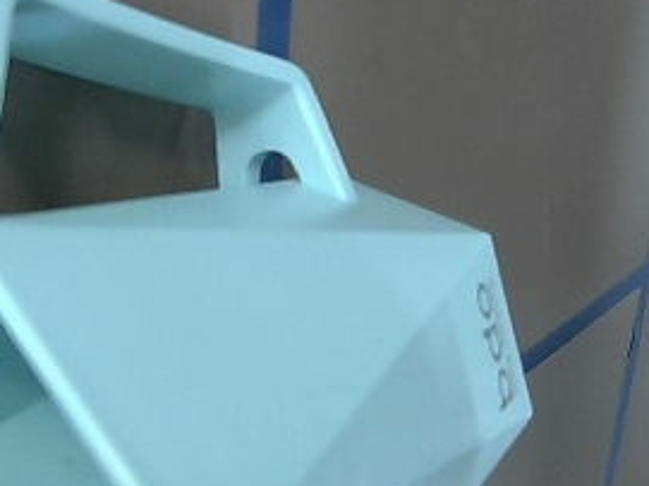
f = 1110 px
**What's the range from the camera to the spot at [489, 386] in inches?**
7.1 in

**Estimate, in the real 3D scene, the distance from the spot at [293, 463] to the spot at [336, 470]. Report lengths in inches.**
0.3 in

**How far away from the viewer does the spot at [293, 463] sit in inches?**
5.0 in

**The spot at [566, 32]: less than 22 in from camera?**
yep

